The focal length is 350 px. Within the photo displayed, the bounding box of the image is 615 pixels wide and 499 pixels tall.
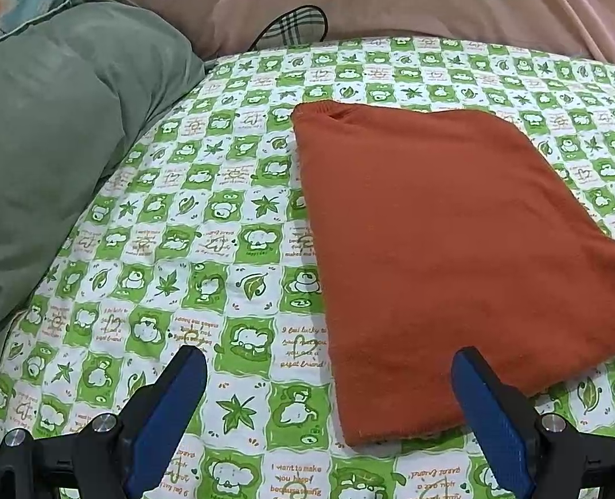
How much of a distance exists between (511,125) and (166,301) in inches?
14.61

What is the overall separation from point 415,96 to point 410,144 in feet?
0.464

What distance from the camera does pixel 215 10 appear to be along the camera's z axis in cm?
46.9

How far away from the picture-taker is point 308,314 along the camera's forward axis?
0.248m

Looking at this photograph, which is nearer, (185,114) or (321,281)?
(321,281)

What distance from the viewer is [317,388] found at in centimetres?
21.1

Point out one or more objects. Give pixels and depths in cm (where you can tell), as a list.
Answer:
- green pillow (3, 167)
- orange garment (450, 247): 22.3 cm
- green-and-white patterned sheet (198, 281): 27.9 cm

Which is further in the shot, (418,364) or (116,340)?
(116,340)

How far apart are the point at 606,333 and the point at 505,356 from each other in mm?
85

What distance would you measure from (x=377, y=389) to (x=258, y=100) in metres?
0.381

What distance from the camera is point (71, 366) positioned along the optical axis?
23.7cm

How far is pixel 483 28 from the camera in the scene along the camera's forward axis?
0.449 metres

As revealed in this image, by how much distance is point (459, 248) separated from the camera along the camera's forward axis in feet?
0.728

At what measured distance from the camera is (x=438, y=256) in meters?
0.219

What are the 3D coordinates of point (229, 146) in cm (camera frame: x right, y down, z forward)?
(-9.2, -12.0, 39.8)

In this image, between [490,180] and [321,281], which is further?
[490,180]

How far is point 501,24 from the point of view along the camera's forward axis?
0.435 meters

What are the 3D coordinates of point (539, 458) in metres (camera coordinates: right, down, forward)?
(0.052, 0.048, 0.057)
